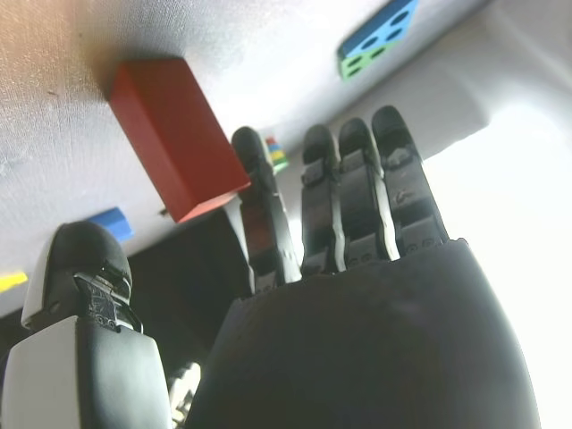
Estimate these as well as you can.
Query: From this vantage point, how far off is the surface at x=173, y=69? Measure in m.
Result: Maybe 0.117 meters.
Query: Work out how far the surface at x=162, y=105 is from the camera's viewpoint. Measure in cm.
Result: Maybe 11.0 centimeters.
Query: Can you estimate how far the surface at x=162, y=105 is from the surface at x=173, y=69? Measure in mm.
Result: Approximately 20 millimeters.
